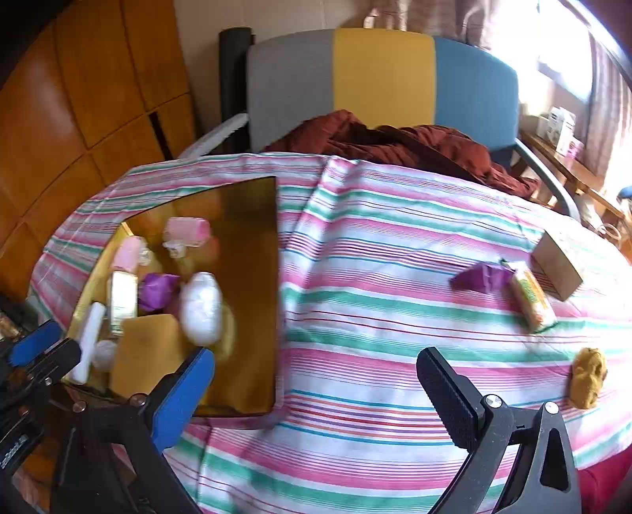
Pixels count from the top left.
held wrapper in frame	nope
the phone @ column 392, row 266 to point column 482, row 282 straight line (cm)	no phone in view
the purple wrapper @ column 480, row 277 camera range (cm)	20.4
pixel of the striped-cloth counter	column 375, row 245
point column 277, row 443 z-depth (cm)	15.7
